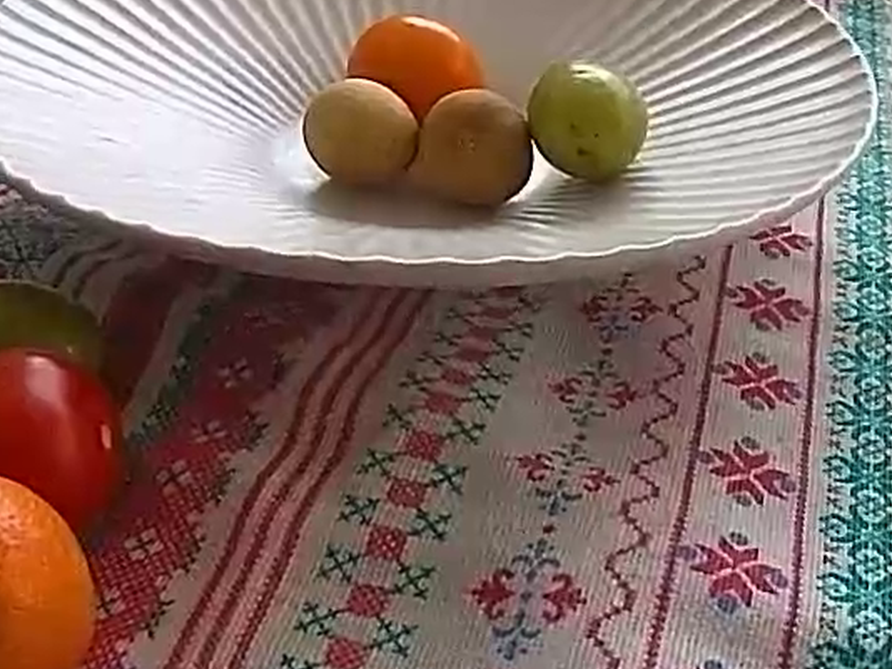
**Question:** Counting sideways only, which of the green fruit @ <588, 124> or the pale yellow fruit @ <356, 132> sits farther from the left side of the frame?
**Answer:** the green fruit

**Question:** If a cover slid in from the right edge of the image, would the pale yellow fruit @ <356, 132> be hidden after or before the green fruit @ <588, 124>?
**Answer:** after

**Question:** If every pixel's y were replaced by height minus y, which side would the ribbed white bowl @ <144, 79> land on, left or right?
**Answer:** left

